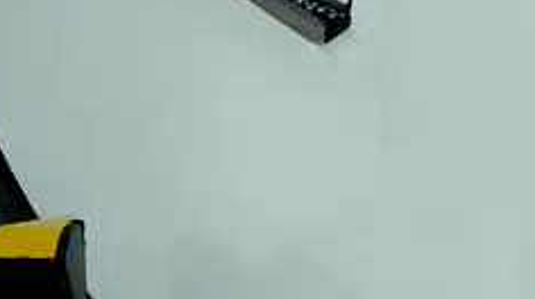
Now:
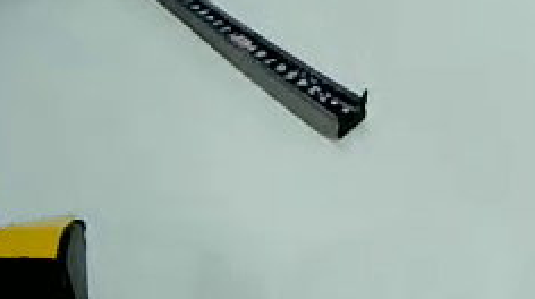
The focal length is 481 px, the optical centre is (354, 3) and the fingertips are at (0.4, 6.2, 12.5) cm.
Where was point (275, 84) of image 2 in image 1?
out of view
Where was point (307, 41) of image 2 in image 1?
out of view
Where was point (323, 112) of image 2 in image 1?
[309, 18]
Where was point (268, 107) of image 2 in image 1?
[257, 21]
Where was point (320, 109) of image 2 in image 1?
[307, 16]
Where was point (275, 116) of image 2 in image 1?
[264, 31]
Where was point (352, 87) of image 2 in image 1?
out of view
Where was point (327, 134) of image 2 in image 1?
[314, 39]
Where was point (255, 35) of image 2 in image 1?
out of view
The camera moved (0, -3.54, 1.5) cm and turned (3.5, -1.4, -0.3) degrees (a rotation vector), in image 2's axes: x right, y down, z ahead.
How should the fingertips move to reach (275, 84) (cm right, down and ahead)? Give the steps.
In image 1: out of view, so can't triangulate
Depth by eye ≈ 30.4 cm
Right of the camera = (x − centre x) × depth / focal length = (275 − 354) × 30.4 / 481 = -5.0 cm
Down from the camera = (y − centre y) × depth / focal length = (84 − 3) × 30.4 / 481 = 5.1 cm
From the fingertips = (right, down, depth) − fingertips = (-5.0, 5.1, 30.4) − (0.4, 6.2, 12.5) = (-5.4, -1.1, 17.9) cm
Between the fingers? no
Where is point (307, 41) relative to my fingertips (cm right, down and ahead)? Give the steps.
In image 1: out of view, so can't triangulate
Depth by eye ≈ 35.6 cm
Right of the camera = (x − centre x) × depth / focal length = (307 − 354) × 35.6 / 481 = -3.5 cm
Down from the camera = (y − centre y) × depth / focal length = (41 − 3) × 35.6 / 481 = 2.8 cm
From the fingertips = (right, down, depth) − fingertips = (-3.5, 2.8, 35.6) − (0.4, 6.2, 12.5) = (-3.9, -3.4, 23.1) cm
Between the fingers? no
